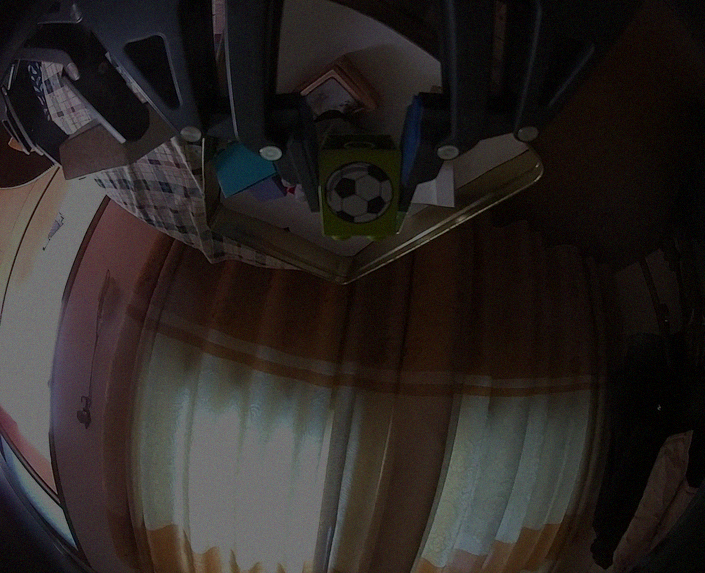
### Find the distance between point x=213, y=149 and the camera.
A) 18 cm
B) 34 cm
A

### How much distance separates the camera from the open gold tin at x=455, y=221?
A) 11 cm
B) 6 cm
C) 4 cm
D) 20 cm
D

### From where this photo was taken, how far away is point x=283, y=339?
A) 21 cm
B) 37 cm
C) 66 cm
C

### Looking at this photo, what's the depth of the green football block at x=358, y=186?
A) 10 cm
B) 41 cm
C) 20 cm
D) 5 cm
A

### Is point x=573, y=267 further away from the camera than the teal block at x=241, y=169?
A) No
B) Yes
B

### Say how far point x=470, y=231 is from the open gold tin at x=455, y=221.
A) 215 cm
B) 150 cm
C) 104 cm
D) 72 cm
D

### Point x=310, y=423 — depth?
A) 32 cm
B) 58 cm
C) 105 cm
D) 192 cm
B

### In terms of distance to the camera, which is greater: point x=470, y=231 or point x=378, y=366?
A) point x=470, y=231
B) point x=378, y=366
A

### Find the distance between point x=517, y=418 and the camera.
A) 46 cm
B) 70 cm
B

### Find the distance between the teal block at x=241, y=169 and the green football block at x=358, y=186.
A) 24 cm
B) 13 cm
B

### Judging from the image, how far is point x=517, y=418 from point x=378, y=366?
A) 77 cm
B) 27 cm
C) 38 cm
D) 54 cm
D

